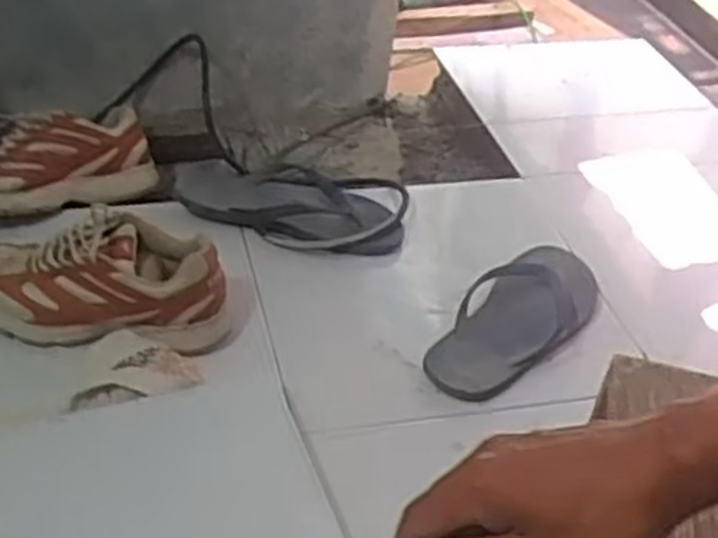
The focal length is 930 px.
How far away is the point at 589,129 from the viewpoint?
1432 mm

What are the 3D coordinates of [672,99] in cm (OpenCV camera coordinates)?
(52.3, -28.4, 157.9)

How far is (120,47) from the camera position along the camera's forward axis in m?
1.339

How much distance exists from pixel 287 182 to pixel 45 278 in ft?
1.142

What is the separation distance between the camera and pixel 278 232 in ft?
3.691

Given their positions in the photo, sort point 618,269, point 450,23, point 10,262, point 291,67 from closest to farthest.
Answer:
point 10,262 < point 618,269 < point 291,67 < point 450,23

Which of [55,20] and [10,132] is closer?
[10,132]

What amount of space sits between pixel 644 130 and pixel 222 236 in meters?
0.714

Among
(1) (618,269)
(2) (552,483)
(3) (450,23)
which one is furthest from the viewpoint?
(3) (450,23)

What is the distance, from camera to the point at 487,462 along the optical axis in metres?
0.444

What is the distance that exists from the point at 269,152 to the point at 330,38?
192mm

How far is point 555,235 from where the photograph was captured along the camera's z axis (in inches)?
48.17

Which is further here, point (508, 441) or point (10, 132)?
point (10, 132)

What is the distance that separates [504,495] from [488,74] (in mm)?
1243

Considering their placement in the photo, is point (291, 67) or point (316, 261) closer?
point (316, 261)

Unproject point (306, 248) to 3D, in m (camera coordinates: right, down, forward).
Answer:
(-0.063, -0.025, 1.106)

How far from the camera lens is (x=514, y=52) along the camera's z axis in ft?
5.210

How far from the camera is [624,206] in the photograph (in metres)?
1.270

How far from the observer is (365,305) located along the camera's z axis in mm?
1048

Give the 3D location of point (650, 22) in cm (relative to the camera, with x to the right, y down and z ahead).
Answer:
(72.1, -61.1, 233.8)

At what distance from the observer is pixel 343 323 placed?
1.023 m

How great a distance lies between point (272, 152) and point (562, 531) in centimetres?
102.2

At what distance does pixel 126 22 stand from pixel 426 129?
487 millimetres
